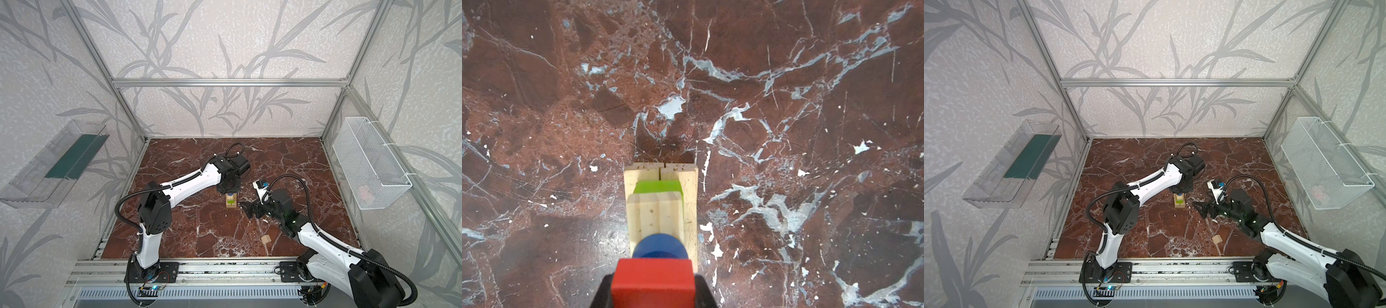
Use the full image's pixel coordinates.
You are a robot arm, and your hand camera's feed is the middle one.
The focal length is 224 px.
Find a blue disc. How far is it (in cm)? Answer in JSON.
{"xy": [659, 246], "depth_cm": 10.5}
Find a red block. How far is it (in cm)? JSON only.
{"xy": [654, 299], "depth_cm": 8.1}
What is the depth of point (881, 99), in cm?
17.5
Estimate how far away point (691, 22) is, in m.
0.164
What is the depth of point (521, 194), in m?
0.189
